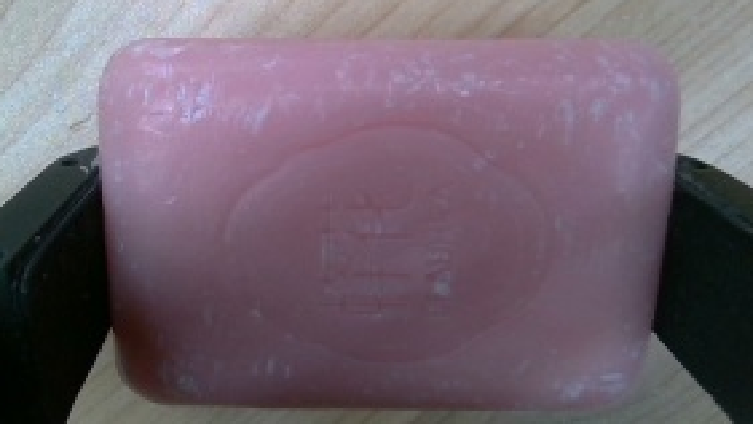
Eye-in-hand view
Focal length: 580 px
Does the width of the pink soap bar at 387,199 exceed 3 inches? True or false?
False.
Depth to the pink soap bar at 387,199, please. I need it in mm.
69
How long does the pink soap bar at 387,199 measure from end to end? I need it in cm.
6.8
